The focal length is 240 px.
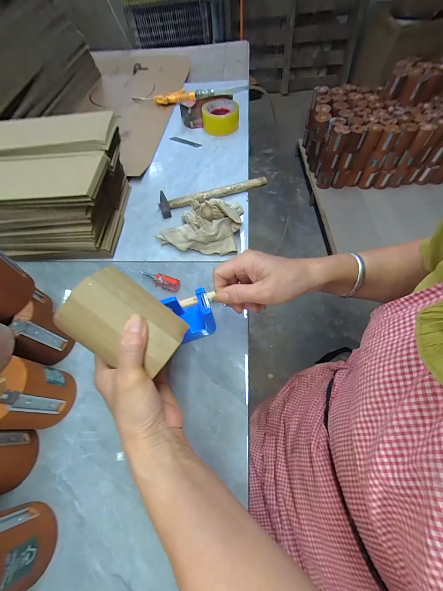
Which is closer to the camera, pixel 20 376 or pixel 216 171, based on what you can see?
pixel 20 376

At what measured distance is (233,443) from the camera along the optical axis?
319 millimetres

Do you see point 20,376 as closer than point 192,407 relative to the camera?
Yes

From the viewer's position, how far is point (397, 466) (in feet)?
0.498

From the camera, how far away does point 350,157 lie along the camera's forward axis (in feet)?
3.709

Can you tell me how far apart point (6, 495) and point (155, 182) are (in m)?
0.592

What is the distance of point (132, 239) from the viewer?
0.497 meters

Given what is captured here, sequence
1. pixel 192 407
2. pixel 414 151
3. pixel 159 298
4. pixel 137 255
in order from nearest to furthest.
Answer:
pixel 192 407 → pixel 159 298 → pixel 137 255 → pixel 414 151

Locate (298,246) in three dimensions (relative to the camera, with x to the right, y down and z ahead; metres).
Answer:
(0.422, -0.269, 1.316)

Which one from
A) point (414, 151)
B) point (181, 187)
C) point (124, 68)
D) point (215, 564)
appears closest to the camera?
point (215, 564)

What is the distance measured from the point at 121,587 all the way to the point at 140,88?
3.792 feet

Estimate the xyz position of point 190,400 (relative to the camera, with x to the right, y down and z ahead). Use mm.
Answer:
(-44, 150, 345)

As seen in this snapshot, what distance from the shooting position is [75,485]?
30.4cm

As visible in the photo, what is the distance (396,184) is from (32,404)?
1619 mm

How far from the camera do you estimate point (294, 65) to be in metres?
1.492

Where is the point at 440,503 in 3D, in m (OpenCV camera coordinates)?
(0.110, 0.104, 0.121)

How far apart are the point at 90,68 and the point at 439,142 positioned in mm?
1403

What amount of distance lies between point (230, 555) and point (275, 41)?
2007mm

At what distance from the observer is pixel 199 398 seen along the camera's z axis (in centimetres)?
34.6

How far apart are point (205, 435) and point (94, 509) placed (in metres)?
0.153

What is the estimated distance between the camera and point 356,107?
1079mm

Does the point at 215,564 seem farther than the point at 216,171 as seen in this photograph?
No

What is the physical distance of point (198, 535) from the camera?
0.174m
